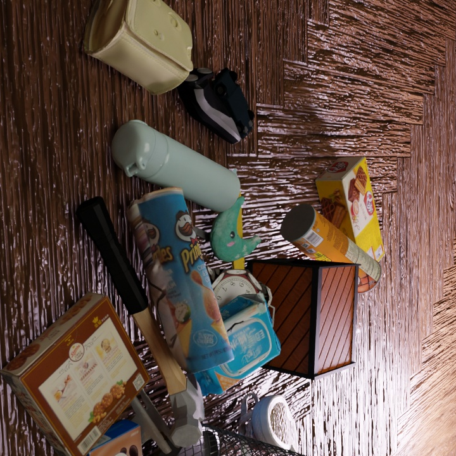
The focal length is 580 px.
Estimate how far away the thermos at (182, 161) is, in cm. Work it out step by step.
Opposite edges: (113, 136), (234, 203)
Actual size parallel to the image plane ≈ 18.8 cm
Apparent size = sqrt((234 - 113)^2 + (203 - 136)^2) = 138 px
Depth = focal length * actual size / apparent size = 580 * 18.8 / 138 = 79.0 cm
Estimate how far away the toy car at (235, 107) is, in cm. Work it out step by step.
Opposite edges: (219, 72), (252, 129)
Actual size parallel to the image plane ≈ 10.2 cm
Apparent size = sqrt((252 - 219)^2 + (129 - 72)^2) = 66 px
Depth = focal length * actual size / apparent size = 580 * 10.2 / 66 = 89.6 cm
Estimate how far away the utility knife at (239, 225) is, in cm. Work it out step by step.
Opposite edges: (235, 168), (236, 269)
Actual size parallel to the image plane ≈ 16.2 cm
Apparent size = sqrt((236 - 235)^2 + (269 - 168)^2) = 101 px
Depth = focal length * actual size / apparent size = 580 * 16.2 / 101 = 93.0 cm
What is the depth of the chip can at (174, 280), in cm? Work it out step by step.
Opposite edges: (153, 191), (205, 369)
Actual size parallel to the image plane ≈ 23.4 cm
Apparent size = sqrt((205 - 153)^2 + (369 - 191)^2) = 185 px
Depth = focal length * actual size / apparent size = 580 * 23.4 / 185 = 73.4 cm
